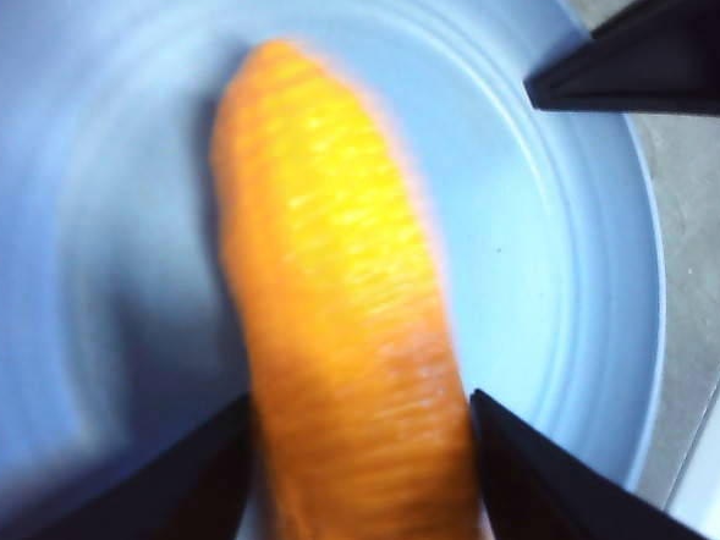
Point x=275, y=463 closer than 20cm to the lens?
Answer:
yep
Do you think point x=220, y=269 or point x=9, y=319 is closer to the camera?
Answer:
point x=9, y=319
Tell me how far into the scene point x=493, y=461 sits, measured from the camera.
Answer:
10.3cm
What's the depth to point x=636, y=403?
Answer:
21.8cm
